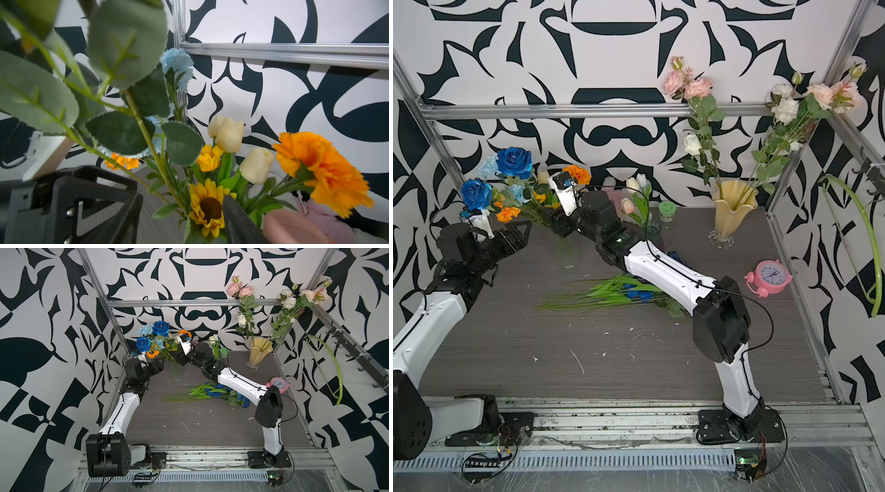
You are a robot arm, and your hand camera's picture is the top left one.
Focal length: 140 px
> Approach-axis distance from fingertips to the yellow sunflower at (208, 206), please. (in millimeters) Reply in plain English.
Along where the gripper points, the separation between its tips and the yellow sunflower at (208, 206) is 58 mm.
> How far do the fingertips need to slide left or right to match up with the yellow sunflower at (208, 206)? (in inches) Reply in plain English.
The TCP must translate sideways to align with the yellow sunflower at (208, 206), by 1.1 in right.
